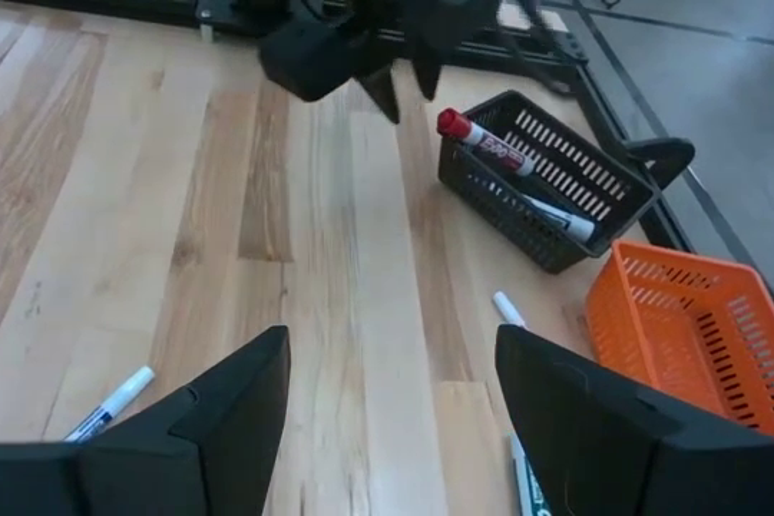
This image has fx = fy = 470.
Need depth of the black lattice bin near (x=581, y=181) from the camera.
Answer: 40.9 cm.
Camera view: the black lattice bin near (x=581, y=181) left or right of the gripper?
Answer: Right.
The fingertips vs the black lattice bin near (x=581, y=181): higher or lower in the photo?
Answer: Lower.
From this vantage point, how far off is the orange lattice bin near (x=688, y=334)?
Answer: 35.6 cm.
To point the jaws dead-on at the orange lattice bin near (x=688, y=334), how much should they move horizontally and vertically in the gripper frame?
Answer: Right 25.2 cm, down 12.3 cm.
